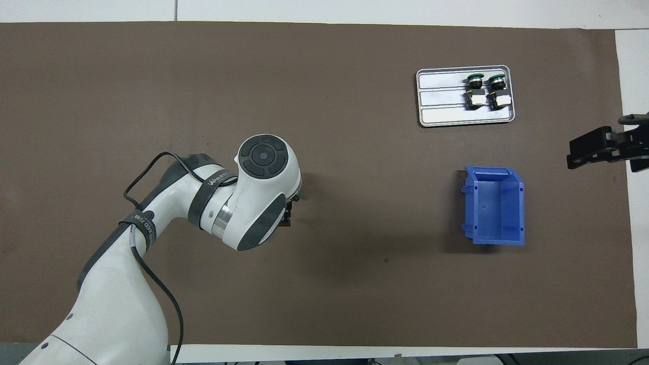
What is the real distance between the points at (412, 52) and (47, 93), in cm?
92.7
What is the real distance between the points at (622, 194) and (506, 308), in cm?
40.1
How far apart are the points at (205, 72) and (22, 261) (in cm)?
63.3
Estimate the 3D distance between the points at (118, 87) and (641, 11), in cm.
134.3
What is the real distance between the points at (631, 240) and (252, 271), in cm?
92.1
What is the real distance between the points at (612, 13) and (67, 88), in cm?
140.2
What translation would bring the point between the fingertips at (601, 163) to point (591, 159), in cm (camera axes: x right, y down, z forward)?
-5.2, -0.3, -5.1
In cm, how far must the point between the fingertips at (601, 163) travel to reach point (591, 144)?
10.5
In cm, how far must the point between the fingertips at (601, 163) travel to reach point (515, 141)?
37.2
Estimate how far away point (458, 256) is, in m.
0.84
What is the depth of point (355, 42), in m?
0.88
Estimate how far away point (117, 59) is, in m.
0.88
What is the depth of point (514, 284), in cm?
83.8
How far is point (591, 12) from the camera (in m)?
0.89
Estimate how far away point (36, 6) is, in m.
0.89
